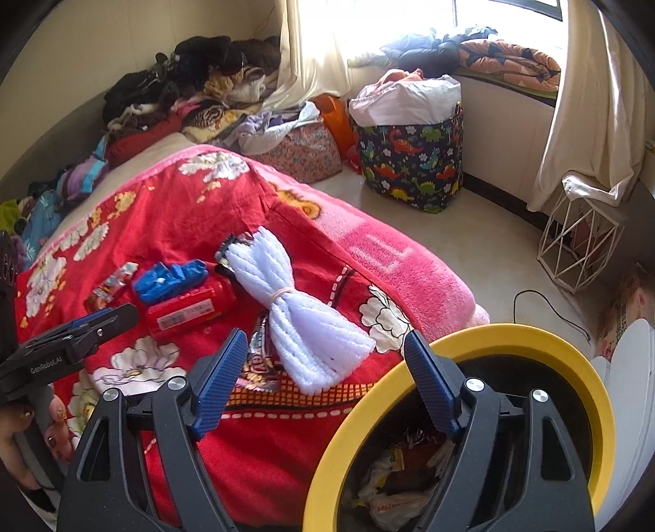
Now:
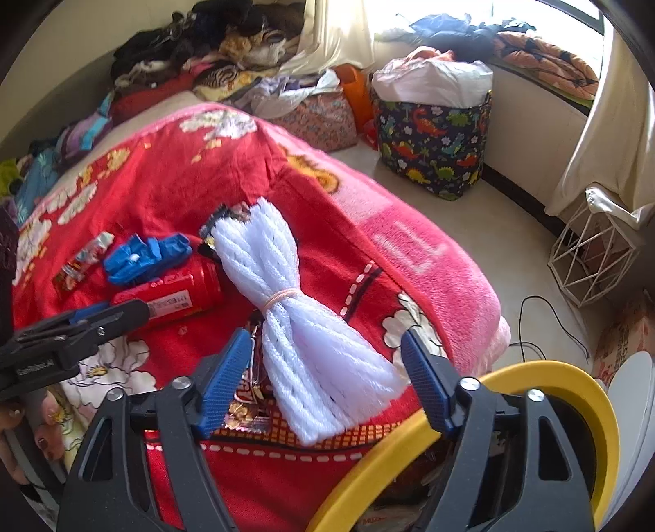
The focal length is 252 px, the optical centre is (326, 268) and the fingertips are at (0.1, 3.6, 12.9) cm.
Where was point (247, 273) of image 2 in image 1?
[256, 279]
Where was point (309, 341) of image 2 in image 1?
[303, 321]
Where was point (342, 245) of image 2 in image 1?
[324, 257]
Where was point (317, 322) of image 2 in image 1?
[308, 306]
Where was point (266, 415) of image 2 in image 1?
[276, 380]
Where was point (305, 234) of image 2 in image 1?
[296, 252]
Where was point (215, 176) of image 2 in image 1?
[219, 213]
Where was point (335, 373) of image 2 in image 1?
[324, 341]
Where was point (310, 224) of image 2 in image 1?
[299, 244]
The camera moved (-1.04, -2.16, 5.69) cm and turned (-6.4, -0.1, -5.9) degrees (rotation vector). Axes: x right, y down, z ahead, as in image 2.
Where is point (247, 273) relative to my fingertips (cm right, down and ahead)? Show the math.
Match in image 1: (256, 279)
Lens distortion: small
With the camera's turn undone = (256, 279) rotated by (6.4, 0.1, 5.9) degrees = (257, 244)
Shift in y = 244 - 273 = -29 px
Pixels from centre = 244 - 268 = -24 px
Depth = (focal length × move down - pixels from centre × move ahead) / shift = (252 × (-2.16) - (-24) × 5.69) / (-29) = (-544.32 - (-136.56)) / (-29) = -407.76 / (-29) = 14.1 cm
Right of the camera = (x - centre x) × depth / focal length = (247 - 326) × 14.1 / 252 = -4.4 cm
Down from the camera = (y - centre y) × depth / focal length = (273 - 268) × 14.1 / 252 = 0.3 cm
From the fingertips = (right, down, depth) - fingertips = (-4.4, 0.3, 14.1) - (0.1, 3.6, 12.9) = (-4.5, -3.3, 1.2) cm
Between the fingers? no
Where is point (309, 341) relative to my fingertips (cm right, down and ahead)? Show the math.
Match in image 1: (303, 321)
Lens distortion: small
With the camera's turn undone = (303, 321) rotated by (6.4, 0.1, 5.9) degrees = (300, 290)
Shift in y = 290 - 341 = -51 px
Pixels from centre = 290 - 268 = 22 px
Depth = (focal length × move down - pixels from centre × move ahead) / shift = (252 × (-2.16) - 22 × 5.69) / (-51) = (-544.32 - 125.18) / (-51) = -669.5 / (-51) = 13.1 cm
Right of the camera = (x - centre x) × depth / focal length = (309 - 326) × 13.1 / 252 = -0.9 cm
Down from the camera = (y - centre y) × depth / focal length = (341 - 268) × 13.1 / 252 = 3.8 cm
From the fingertips = (right, down, depth) - fingertips = (-0.9, 3.8, 13.1) - (0.1, 3.6, 12.9) = (-1.0, 0.2, 0.2) cm
Between the fingers? yes
